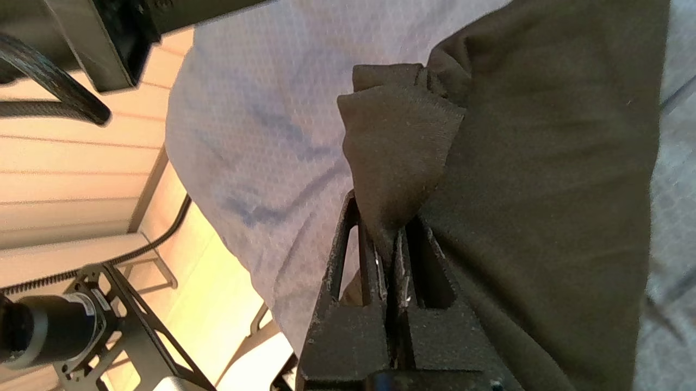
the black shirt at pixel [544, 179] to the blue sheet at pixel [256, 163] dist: 22.4 cm
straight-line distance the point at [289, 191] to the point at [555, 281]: 19.6 cm
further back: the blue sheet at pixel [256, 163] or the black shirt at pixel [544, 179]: The blue sheet
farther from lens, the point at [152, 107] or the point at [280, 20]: The point at [152, 107]
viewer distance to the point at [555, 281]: 16.1 cm
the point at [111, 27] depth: 13.2 cm
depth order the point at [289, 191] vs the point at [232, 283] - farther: The point at [232, 283]
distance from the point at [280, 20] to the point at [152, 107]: 112.0 cm
